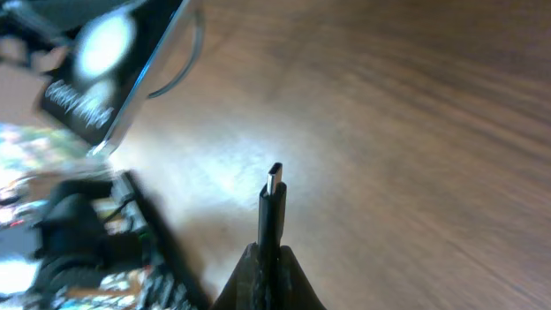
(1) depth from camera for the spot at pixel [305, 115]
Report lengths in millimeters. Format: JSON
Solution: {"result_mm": 278}
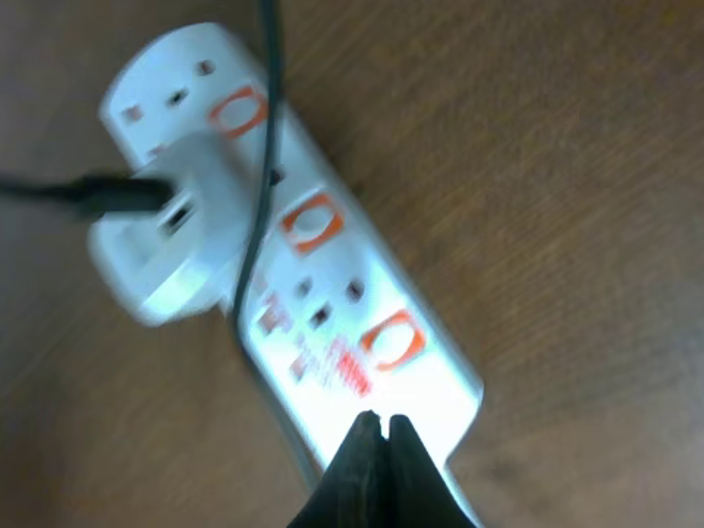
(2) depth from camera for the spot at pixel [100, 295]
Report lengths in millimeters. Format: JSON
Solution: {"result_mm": 266}
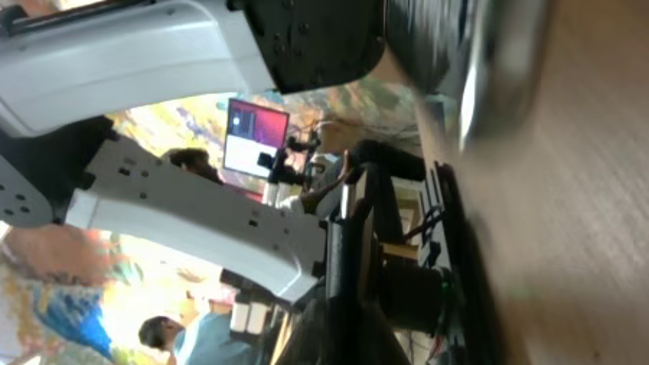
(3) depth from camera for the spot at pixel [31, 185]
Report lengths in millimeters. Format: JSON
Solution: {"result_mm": 317}
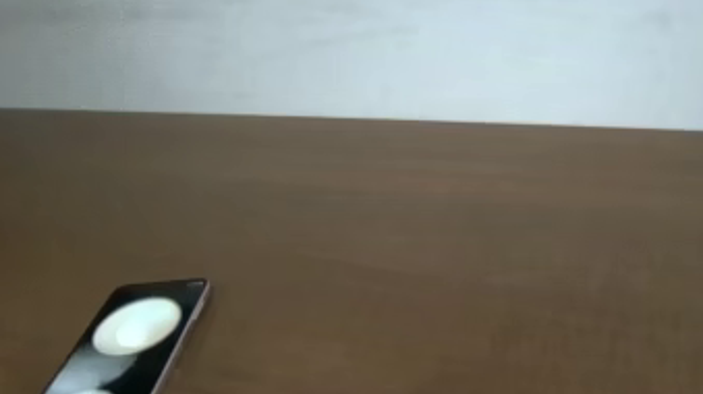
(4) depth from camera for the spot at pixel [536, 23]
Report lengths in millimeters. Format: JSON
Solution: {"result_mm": 584}
